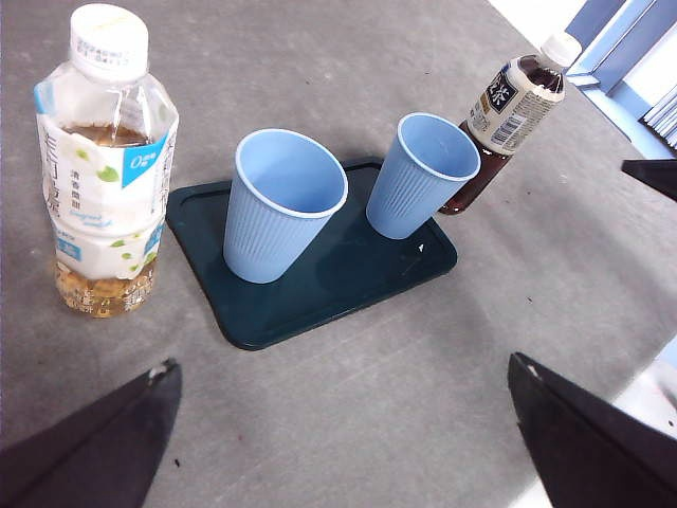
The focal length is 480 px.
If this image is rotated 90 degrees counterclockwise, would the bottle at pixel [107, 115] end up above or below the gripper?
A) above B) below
B) below
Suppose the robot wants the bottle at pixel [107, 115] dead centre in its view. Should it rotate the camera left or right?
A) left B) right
A) left
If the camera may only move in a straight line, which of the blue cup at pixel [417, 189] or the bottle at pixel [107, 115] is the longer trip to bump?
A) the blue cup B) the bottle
A) the blue cup
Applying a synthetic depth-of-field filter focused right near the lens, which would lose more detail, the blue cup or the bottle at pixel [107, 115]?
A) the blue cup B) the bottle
A) the blue cup
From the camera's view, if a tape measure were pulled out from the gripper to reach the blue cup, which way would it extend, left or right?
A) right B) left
A) right
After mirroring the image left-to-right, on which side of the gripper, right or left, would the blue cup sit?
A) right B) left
B) left
